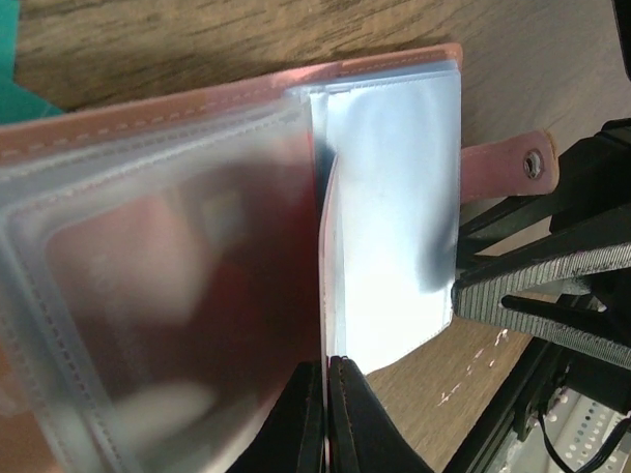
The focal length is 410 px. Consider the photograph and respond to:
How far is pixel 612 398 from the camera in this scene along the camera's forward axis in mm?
363

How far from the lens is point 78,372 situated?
0.242 feet

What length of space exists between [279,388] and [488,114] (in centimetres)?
13.7

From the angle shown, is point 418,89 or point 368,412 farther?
point 418,89

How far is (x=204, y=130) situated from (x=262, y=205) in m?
0.022

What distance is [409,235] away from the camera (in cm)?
12.9

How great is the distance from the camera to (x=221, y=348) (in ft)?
0.312

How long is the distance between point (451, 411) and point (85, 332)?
233 millimetres

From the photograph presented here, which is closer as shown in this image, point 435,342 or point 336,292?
point 336,292

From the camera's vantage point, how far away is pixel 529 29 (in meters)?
0.171

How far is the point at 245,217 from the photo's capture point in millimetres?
91

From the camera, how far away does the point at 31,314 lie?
6.6cm

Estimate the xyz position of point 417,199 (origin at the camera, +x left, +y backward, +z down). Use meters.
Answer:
(-0.032, -0.127, -0.012)

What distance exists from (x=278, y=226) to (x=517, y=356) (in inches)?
11.69

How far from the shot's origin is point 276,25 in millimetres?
89

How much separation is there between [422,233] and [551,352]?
0.325 metres

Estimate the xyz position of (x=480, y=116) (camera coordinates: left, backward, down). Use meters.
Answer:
(-0.067, -0.164, -0.049)

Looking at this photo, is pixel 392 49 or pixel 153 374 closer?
pixel 153 374

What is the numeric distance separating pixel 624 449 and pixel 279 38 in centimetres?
76.3

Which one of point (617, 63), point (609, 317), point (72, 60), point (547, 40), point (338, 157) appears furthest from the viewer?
point (617, 63)

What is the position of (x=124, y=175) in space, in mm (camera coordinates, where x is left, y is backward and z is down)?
(33, -71, -11)

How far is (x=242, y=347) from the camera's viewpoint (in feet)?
0.327

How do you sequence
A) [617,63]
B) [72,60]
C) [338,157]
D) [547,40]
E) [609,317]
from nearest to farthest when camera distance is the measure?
[72,60] → [338,157] → [609,317] → [547,40] → [617,63]
